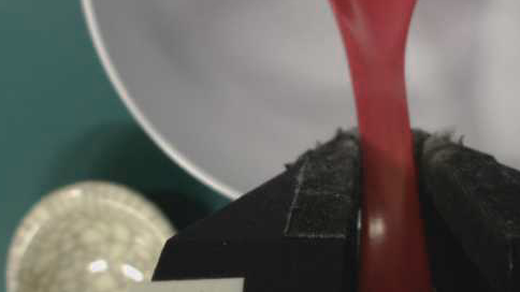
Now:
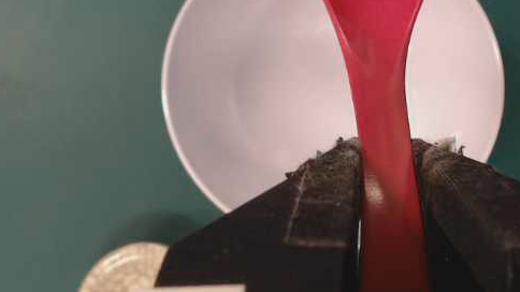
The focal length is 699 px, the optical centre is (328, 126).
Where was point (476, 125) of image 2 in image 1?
out of view
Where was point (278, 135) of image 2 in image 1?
[280, 20]
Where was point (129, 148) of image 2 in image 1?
[70, 34]
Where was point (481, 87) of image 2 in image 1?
out of view
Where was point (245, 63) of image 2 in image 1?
out of view
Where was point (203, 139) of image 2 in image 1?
[159, 43]
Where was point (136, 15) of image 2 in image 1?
out of view
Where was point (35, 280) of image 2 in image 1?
out of view
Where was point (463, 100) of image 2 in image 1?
out of view
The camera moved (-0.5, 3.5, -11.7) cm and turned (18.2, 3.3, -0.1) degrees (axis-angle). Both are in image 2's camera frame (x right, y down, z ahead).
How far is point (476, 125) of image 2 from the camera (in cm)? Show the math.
In image 1: out of view, so can't triangulate
Depth by eye ~ 31.8 cm
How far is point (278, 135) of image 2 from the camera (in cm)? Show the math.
In image 1: (280, 20)
Lens distortion: small
Without the rotation = (280, 20) rotated by (-18.2, -3.3, 0.1) degrees = (239, 244)
Shift in y = 244 - 135 = 109 px
Pixels from centre = 244 - 126 = 118 px
Depth = (focal length * move down - pixels from centre * move ahead) / shift = (699 * 3.5 - 118 * (-11.7)) / 109 = (2446.5 - (-1380.6)) / 109 = 3827.1 / 109 = 35.1 cm
